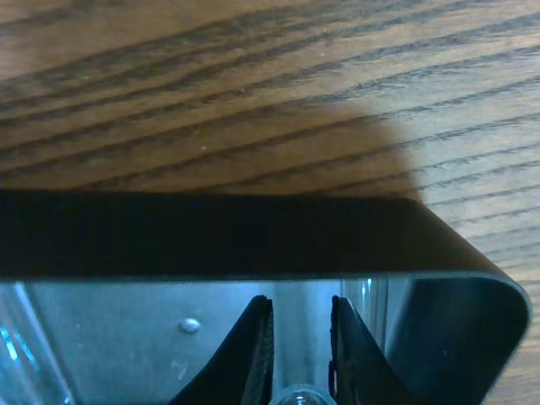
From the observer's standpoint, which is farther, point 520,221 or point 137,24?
point 520,221

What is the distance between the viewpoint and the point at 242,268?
0.076m

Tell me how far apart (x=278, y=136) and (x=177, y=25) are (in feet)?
0.119

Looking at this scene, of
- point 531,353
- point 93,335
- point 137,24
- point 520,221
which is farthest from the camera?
point 531,353

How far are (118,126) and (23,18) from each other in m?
0.029

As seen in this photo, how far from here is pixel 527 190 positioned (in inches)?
4.51

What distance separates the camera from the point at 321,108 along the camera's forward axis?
0.099 meters

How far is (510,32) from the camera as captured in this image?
0.091 metres

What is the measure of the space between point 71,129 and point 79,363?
0.322 ft

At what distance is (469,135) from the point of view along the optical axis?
0.104 m

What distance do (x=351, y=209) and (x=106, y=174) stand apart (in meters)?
0.071

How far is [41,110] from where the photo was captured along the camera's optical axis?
98 mm

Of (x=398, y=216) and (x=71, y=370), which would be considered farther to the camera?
(x=71, y=370)

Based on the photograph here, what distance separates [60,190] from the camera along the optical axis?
11.1 centimetres

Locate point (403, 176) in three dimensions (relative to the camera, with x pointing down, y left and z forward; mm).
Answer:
(-8, -41, 110)

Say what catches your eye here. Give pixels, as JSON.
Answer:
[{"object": "clear glass test tube", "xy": [300, 390]}]

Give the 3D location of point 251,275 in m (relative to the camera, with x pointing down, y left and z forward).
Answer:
(0.014, 0.004, 0.073)

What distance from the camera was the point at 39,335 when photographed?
140 mm
